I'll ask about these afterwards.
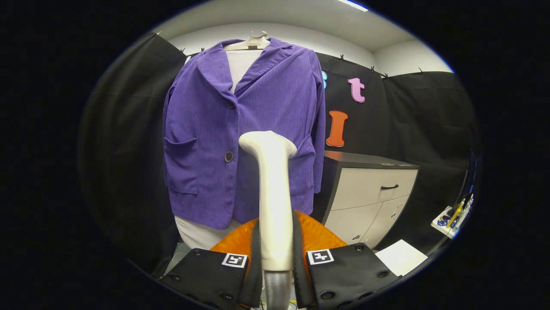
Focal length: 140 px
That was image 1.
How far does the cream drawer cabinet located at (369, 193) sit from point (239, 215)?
Measured point to point, point (239, 215) and the cream drawer cabinet located at (369, 193) are 401 mm apart.
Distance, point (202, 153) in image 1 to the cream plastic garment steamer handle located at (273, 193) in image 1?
Between point (202, 153) in image 1 and the cream plastic garment steamer handle located at (273, 193) in image 1, the distance is 235 mm.
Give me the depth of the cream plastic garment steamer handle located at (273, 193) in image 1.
The cream plastic garment steamer handle located at (273, 193) in image 1 lies at roughly 123 mm from the camera.
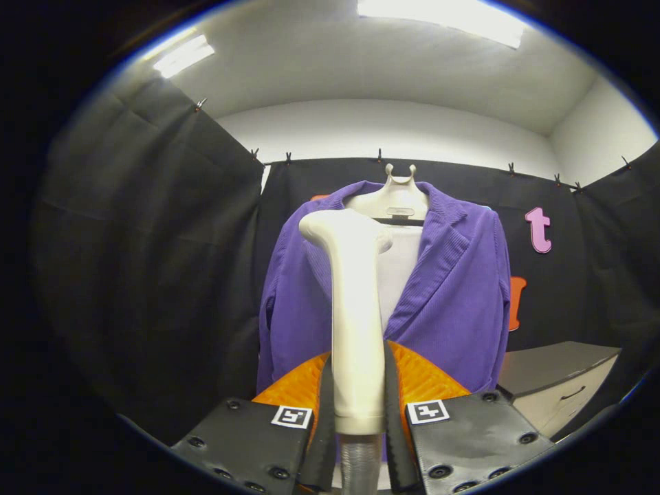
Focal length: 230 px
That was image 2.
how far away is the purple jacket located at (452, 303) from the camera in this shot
The camera sees the purple jacket located at (452, 303) at a depth of 298 mm.
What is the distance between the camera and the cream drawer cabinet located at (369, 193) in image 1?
The estimated depth of the cream drawer cabinet located at (369, 193) in image 1 from the camera is 383 mm.
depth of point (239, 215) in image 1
Point (239, 215) in image 1 sits 286 mm from the camera.
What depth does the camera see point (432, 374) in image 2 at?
Point (432, 374) in image 2 appears at a camera distance of 82 mm.
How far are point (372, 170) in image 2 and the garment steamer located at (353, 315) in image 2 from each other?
The distance of point (372, 170) in image 2 from the garment steamer located at (353, 315) in image 2 is about 1179 mm.
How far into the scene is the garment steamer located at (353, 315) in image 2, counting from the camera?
The camera depth at the garment steamer located at (353, 315) in image 2 is 118 mm.
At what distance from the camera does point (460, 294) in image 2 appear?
The camera sees point (460, 294) in image 2 at a depth of 301 mm.
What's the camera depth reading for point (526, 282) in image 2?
Point (526, 282) in image 2 is at a depth of 758 mm.
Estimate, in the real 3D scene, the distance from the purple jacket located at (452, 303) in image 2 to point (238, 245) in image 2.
From the purple jacket located at (452, 303) in image 2 to point (238, 245) in image 2 it is 1023 mm.
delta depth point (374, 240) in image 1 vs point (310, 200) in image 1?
Point (374, 240) in image 1 sits deeper in the scene than point (310, 200) in image 1, by 191 mm.
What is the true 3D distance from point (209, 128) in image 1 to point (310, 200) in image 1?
The straight-line distance between point (209, 128) in image 1 and point (310, 200) in image 1 is 305 mm.
